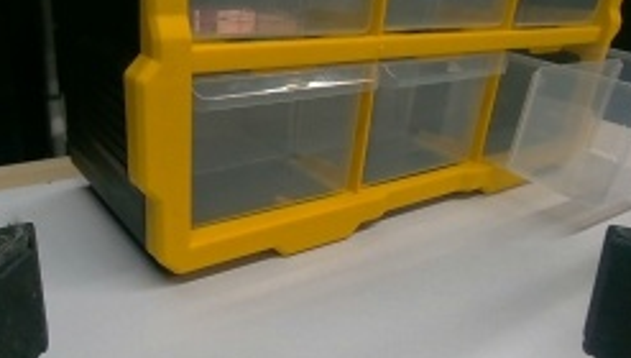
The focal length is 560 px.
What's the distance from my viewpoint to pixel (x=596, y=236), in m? 0.389 metres.
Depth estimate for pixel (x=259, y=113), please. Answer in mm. 291 millimetres.
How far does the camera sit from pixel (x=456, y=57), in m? 0.362 metres.
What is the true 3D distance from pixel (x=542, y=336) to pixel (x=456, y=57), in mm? 176 millimetres.
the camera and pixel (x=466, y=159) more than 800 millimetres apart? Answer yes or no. No.
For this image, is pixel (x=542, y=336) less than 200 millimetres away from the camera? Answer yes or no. No.
